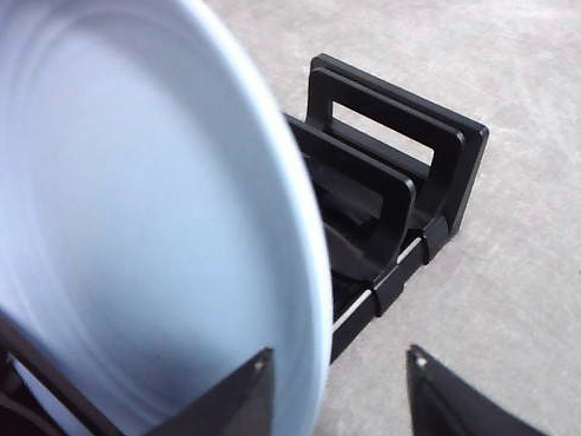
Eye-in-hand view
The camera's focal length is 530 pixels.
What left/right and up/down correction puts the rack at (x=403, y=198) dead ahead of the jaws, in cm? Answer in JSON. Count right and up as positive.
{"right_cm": 3.1, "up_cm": 0.6}

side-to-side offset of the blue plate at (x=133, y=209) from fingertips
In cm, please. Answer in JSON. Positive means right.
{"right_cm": -6.8}

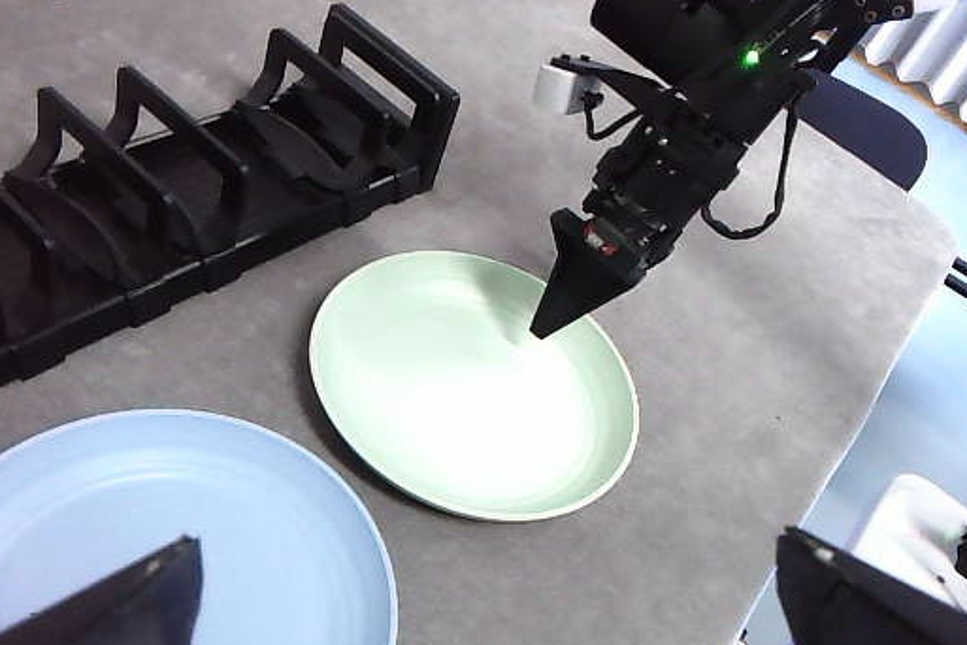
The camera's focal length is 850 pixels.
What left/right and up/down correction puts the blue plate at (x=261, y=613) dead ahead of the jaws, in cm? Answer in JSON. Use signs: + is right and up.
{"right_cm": -10.5, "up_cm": -16.0}

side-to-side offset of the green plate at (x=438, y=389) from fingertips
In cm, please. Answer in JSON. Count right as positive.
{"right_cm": -3.2}

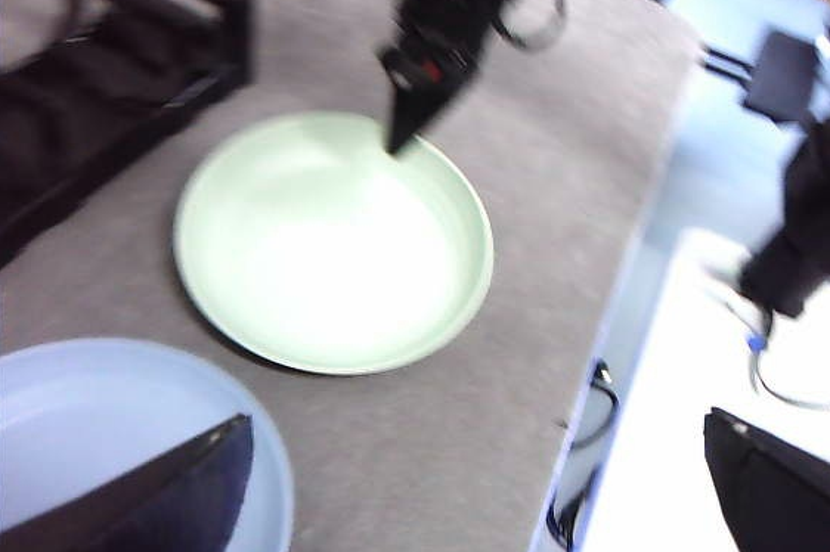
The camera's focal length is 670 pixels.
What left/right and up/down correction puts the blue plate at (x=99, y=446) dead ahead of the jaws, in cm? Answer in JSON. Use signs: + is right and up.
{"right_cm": -19.8, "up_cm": -12.4}

